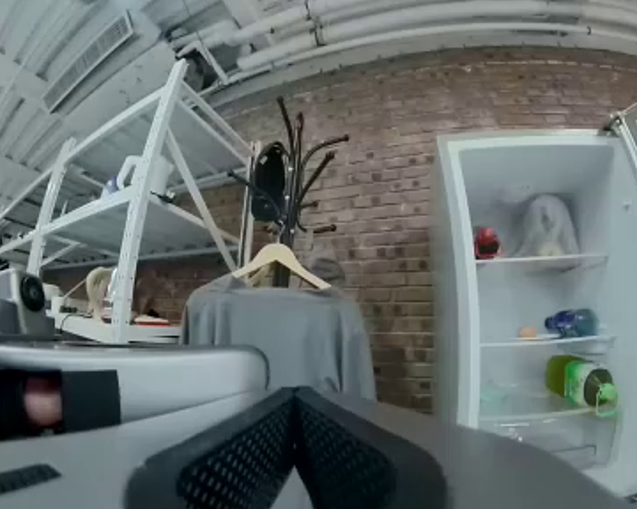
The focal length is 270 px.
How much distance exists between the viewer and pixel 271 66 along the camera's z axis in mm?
1320

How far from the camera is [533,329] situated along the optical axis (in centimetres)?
56.5

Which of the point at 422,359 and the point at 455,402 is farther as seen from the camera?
the point at 422,359

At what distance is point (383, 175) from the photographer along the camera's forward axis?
1.157 metres

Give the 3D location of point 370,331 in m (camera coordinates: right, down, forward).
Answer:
(0.207, 0.300, 1.020)

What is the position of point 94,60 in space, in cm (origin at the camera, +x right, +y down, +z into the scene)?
(-138.9, -125.6, 115.4)

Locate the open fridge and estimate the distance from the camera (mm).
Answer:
[455,294], 500 mm

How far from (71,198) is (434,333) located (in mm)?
2125

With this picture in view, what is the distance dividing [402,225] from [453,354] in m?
0.668

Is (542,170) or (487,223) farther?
(487,223)

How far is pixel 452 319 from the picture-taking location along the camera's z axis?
53.2 centimetres

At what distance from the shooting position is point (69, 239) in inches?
41.50

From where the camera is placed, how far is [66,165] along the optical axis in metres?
1.048

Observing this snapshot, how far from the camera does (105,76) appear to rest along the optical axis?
129.7 cm

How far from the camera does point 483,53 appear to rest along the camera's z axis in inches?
44.86

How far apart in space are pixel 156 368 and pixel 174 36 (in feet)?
6.927

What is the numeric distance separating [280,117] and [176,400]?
160.6 cm
